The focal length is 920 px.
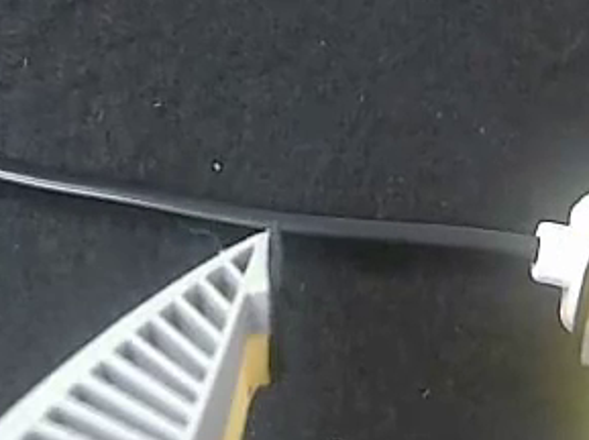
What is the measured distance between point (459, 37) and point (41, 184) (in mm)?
93

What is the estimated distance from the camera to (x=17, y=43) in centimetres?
19.0

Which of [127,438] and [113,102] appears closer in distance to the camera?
[127,438]

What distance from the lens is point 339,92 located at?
0.20m

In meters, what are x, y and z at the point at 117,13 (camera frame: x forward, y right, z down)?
(0.194, -0.037, -0.043)

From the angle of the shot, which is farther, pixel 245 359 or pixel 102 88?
pixel 102 88

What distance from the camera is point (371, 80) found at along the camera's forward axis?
19.7 centimetres

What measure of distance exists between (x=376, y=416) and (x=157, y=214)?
5.6cm

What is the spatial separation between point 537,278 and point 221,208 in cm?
6.3

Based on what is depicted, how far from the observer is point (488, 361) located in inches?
7.17

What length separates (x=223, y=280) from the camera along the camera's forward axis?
115 mm

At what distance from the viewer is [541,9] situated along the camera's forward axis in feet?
0.68

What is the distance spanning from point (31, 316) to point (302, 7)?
8.4cm

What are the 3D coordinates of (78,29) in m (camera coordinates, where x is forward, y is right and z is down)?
(0.192, -0.044, -0.039)

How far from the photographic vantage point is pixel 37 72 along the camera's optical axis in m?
0.19

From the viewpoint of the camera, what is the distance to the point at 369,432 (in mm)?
176

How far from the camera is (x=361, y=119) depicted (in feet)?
0.64

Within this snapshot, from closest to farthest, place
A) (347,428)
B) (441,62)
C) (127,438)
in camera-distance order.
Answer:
(127,438) < (347,428) < (441,62)

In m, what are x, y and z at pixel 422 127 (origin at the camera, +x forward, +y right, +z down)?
(0.195, 0.027, -0.020)

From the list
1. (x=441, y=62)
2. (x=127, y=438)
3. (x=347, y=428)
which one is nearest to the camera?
(x=127, y=438)

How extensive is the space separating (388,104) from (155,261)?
5.8 cm

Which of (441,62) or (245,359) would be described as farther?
(441,62)

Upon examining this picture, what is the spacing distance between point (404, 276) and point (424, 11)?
0.201 feet
